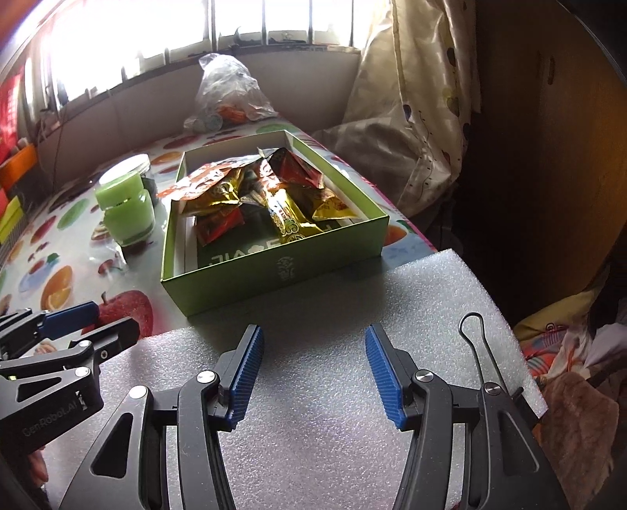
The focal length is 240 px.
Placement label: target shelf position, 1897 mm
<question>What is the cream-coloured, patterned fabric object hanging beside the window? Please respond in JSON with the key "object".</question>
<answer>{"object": "curtain"}</answer>
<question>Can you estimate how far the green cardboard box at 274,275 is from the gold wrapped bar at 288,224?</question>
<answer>4.1 centimetres.</answer>
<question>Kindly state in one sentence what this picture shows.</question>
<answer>The picture shows black gripper jaws with blue pads in front of a table that holds an open green box of shiny wrapped packets.</answer>
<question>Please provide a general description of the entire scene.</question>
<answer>The photo shows a table by a bright window, covered with a fruit-patterned tablecloth and a pale foam sheet, with an open box of shiny wrapped packets on top. Black gripper jaws with blue pads are visible in the foreground. A light patterned curtain hangs behind the table, and a pile of fabric lies to the right.</answer>
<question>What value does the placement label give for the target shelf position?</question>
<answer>The label gives a target shelf position of 1897 mm.</answer>
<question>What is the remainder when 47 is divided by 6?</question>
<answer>The remainder is 5.</answer>
